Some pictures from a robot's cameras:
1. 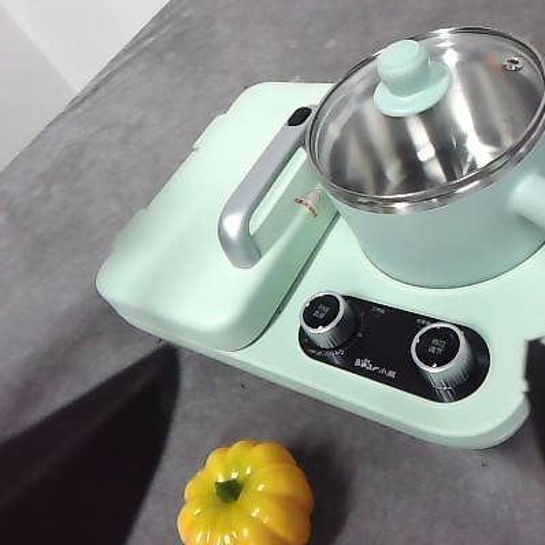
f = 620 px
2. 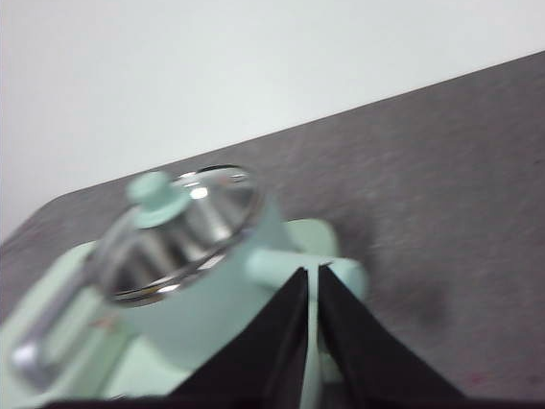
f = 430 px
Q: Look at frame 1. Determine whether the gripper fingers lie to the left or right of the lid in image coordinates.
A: left
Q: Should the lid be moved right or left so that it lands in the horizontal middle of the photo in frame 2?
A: right
